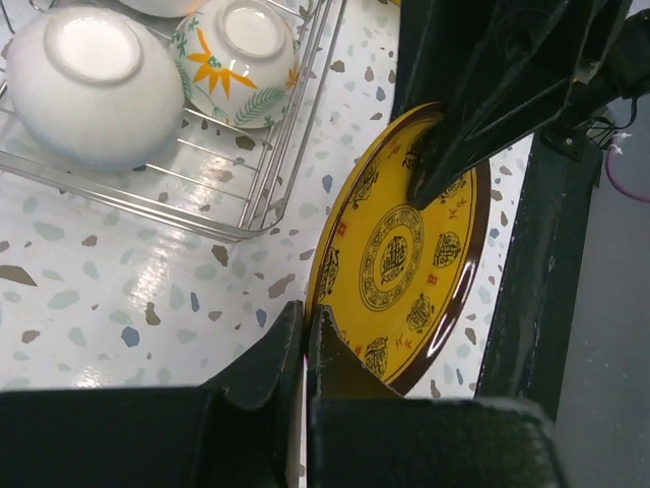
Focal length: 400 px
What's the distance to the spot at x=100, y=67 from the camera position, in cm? Depth: 25.2 cm.
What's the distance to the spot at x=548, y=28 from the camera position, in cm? Depth: 12.4 cm.
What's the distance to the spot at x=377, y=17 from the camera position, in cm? Depth: 47.7 cm.
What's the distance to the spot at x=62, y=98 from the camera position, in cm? Depth: 24.8 cm.
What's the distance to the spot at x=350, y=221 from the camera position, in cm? Depth: 15.8 cm.
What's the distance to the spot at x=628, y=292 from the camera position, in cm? Depth: 53.2 cm.
